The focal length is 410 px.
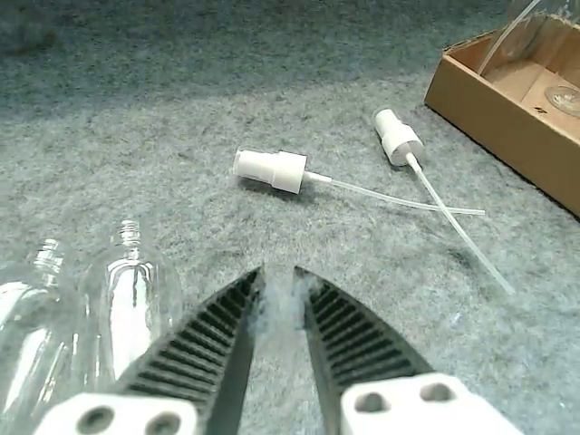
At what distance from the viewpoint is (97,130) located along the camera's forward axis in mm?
260

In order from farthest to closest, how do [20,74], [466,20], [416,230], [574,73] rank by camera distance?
1. [466,20]
2. [574,73]
3. [20,74]
4. [416,230]

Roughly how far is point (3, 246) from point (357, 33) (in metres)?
0.318

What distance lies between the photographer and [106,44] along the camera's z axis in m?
0.315

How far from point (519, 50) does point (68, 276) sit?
377mm

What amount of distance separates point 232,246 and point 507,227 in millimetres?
167

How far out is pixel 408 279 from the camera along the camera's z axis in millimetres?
221

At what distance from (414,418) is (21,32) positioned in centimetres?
37.6

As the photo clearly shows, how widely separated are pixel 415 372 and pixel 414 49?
347mm

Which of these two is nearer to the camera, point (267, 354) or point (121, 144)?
point (267, 354)

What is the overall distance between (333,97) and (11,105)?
21.9 cm

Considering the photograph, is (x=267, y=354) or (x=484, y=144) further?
(x=484, y=144)

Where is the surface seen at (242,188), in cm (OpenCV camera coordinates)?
(-2.9, -1.7, 24.5)

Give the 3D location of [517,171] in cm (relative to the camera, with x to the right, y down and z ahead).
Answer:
(15.5, -3.0, 28.1)

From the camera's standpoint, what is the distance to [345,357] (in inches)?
3.66

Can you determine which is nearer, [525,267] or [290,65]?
[525,267]

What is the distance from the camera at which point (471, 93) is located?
28.3cm

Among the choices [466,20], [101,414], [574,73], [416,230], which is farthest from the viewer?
[466,20]

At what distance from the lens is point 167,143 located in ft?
0.854

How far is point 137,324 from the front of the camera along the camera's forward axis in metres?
0.188

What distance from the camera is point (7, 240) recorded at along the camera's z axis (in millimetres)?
206

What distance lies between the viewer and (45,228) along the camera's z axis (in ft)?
0.698

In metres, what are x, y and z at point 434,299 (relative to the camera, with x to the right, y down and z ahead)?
(0.076, 0.044, 0.216)
